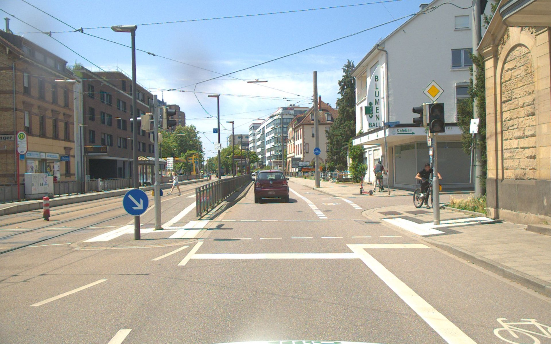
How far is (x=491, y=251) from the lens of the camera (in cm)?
812

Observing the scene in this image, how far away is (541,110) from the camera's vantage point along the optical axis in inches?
402

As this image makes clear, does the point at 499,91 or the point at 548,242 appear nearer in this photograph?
the point at 548,242

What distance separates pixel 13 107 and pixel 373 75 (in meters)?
33.3

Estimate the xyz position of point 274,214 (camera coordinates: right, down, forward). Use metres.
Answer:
(-0.19, 1.52, 16.27)

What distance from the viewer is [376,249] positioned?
911 cm

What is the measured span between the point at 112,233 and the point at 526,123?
35.0ft

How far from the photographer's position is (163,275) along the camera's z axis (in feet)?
22.5

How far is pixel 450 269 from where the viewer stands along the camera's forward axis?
23.7ft

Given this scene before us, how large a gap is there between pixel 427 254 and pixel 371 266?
1.63 meters

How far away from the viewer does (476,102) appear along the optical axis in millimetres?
14945

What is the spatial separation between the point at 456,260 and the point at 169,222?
30.0 feet

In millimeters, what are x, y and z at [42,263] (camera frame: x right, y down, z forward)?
(-4202, 1588, 8193)

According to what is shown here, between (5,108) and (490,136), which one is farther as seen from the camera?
(5,108)

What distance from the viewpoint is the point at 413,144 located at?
33.5m

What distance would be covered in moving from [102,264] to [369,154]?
111 ft

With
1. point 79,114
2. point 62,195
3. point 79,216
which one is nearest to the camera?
point 79,216

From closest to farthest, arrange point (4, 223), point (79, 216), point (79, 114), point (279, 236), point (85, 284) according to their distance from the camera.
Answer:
point (85, 284)
point (279, 236)
point (4, 223)
point (79, 216)
point (79, 114)

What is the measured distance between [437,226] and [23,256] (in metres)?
9.57

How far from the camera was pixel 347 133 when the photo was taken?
63.4 meters

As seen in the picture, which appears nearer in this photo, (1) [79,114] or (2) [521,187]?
(2) [521,187]

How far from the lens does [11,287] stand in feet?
21.0

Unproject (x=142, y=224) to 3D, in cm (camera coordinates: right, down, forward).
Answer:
(-423, 163, 1427)
